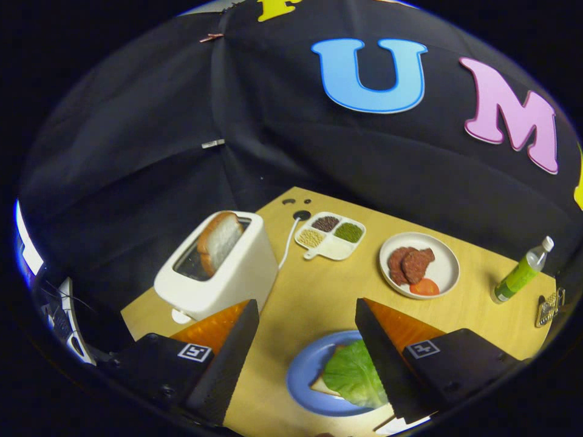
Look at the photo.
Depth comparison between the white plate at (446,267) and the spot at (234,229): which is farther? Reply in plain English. The more distant is the white plate at (446,267).
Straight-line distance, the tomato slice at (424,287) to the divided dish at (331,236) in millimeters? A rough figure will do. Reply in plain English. About 265 mm apart.
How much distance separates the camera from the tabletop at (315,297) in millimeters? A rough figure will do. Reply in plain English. 361 mm or so.
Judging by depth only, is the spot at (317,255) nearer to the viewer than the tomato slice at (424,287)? no
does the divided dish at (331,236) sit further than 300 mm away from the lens yes
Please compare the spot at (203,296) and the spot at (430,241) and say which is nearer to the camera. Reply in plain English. the spot at (203,296)
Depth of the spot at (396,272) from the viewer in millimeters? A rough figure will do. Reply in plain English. The spot at (396,272) sits about 367 mm away.
